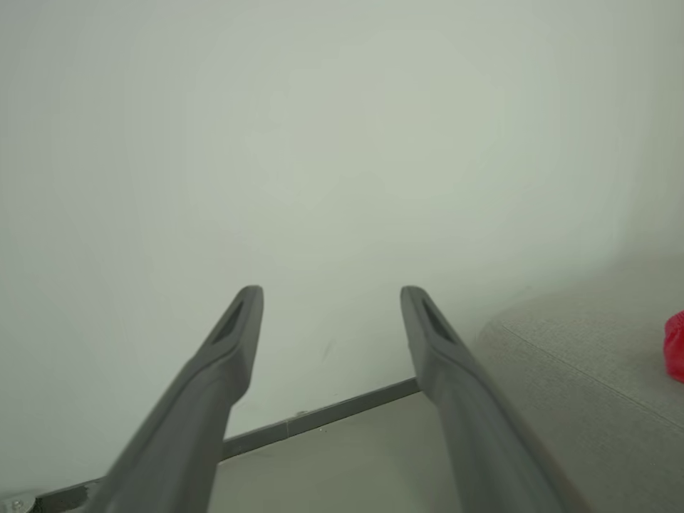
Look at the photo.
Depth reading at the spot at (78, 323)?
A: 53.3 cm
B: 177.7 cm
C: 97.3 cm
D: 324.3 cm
A
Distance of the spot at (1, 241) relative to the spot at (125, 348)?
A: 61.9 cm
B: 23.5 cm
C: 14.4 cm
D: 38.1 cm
B
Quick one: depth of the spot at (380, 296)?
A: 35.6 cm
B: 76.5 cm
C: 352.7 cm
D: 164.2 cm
B
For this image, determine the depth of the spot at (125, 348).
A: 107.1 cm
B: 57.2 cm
B
